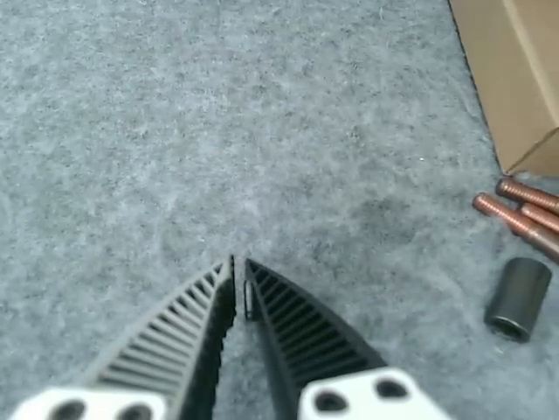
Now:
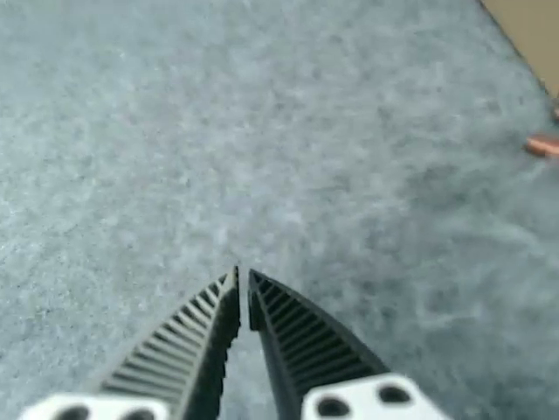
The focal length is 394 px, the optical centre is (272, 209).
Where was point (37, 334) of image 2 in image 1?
out of view
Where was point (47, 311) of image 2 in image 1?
out of view
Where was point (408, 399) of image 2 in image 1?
on the gripper
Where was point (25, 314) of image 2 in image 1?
out of view
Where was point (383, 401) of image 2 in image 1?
on the gripper
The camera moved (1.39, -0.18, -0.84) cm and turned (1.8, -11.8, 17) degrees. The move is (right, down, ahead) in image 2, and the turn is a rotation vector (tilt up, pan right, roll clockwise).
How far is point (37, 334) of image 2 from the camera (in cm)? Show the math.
In image 1: out of view, so can't triangulate
Depth ≈ 18.5 cm
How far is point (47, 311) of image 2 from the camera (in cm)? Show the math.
In image 1: out of view, so can't triangulate
Depth ≈ 19.0 cm
